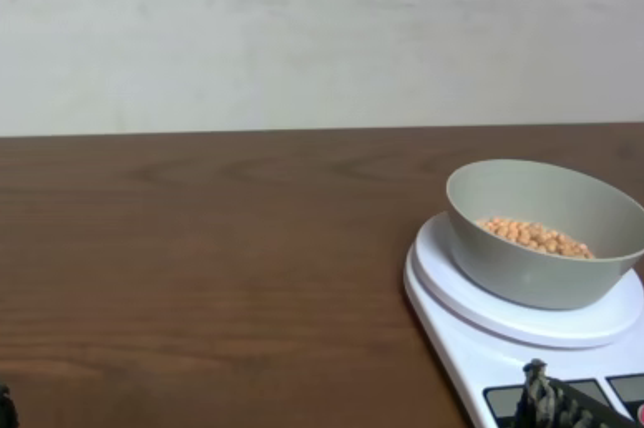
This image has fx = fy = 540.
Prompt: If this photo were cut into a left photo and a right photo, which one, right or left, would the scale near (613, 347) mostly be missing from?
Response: left

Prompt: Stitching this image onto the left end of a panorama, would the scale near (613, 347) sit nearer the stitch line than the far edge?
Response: yes

